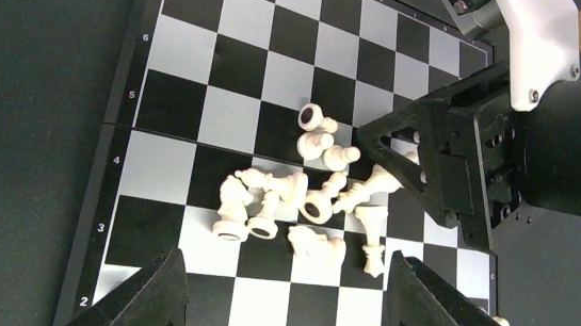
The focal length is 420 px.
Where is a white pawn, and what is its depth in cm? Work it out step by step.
Pixel: (231, 227)
Edges: (229, 240), (238, 180)
Size in pixels = sqrt((238 - 229)**2 + (240 - 180)**2) = 61 px
True size ~ 3.0 cm
Depth = focal length * true size / size in pixels = 420 * 3.0 / 61 = 20.7 cm
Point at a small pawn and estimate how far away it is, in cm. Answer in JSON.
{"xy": [311, 144], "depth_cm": 23.6}
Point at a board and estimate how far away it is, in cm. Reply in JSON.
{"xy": [247, 30], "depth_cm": 24.3}
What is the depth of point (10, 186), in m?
0.188
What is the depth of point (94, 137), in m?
0.209
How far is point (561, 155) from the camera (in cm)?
15.7
